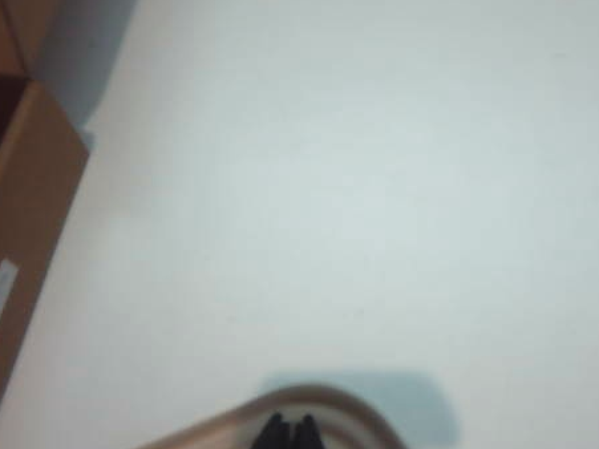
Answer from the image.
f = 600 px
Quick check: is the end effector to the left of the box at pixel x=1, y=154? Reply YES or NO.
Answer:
NO.
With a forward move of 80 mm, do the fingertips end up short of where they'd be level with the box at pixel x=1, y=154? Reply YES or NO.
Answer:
YES.
